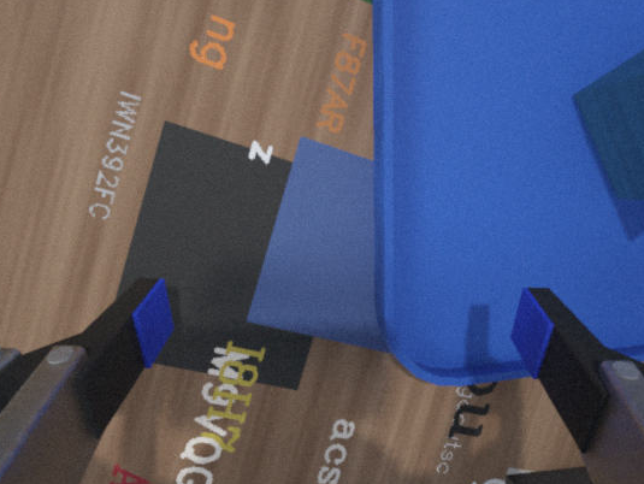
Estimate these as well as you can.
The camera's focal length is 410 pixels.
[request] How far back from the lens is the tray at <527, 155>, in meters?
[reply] About 0.15m from the camera.
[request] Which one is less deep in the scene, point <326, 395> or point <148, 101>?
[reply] Point <148, 101> is nearer the lens.
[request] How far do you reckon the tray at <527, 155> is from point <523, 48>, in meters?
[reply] About 0.04m.
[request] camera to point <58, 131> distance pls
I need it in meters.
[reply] Roughly 0.12m.
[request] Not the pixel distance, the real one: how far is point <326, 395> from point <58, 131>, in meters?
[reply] The distance is about 0.12m.
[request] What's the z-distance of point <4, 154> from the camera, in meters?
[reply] 0.12m.
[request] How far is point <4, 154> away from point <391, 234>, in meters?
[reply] Straight line: 0.12m.
